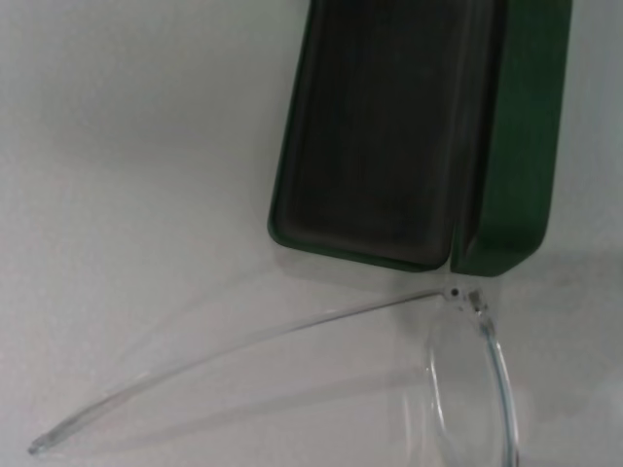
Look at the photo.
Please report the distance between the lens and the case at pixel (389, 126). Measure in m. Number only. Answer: 0.215
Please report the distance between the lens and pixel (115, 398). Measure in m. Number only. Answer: 0.204
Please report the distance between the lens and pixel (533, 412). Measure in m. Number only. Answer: 0.221
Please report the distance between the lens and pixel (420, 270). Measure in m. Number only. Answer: 0.216
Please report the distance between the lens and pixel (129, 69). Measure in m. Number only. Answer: 0.225
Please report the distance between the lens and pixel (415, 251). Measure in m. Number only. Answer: 0.210
